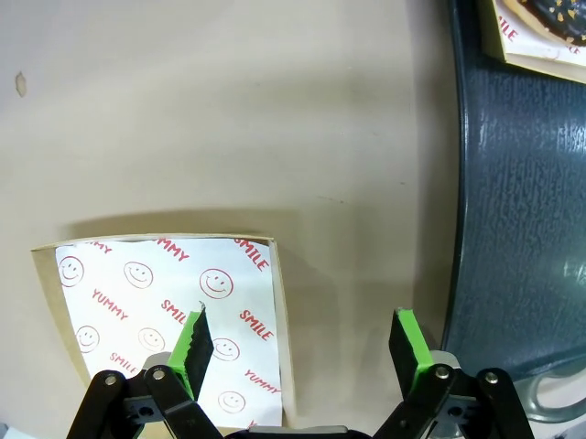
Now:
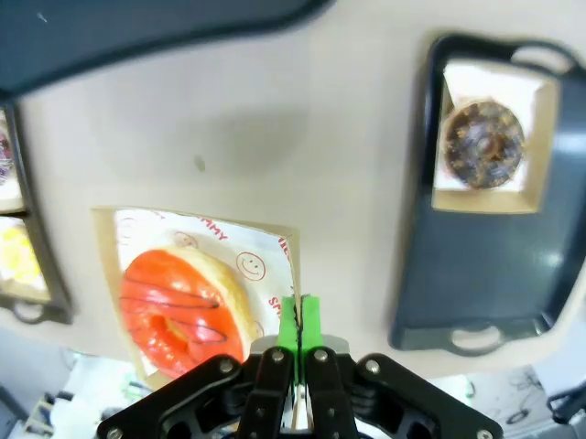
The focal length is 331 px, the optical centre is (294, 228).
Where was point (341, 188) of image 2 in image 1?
[276, 66]
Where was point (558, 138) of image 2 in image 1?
out of view
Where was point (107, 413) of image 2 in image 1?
out of view
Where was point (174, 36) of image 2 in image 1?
out of view
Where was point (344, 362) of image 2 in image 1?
on the gripper
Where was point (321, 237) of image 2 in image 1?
[244, 198]
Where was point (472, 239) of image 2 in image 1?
[575, 181]
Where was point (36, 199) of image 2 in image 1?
out of view
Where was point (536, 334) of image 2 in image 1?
out of view
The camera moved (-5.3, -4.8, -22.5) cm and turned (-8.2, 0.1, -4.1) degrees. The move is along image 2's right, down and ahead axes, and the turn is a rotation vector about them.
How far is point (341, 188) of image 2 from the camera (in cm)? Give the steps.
Same point in image 1: (276, 66)
Lens distortion: too large to triangulate
Estimated depth ≈ 34.6 cm
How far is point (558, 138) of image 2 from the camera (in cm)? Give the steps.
Same point in image 1: out of view, so can't triangulate
Estimated depth ≈ 29.2 cm
